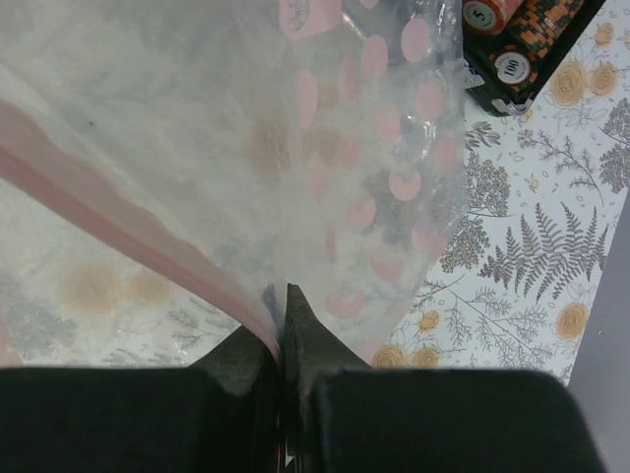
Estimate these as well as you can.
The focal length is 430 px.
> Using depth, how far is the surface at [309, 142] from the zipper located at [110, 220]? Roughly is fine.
158 millimetres
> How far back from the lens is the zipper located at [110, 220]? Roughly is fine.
293 millimetres
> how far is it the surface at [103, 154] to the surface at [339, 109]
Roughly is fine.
176 millimetres
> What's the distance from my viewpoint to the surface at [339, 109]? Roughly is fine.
334 millimetres
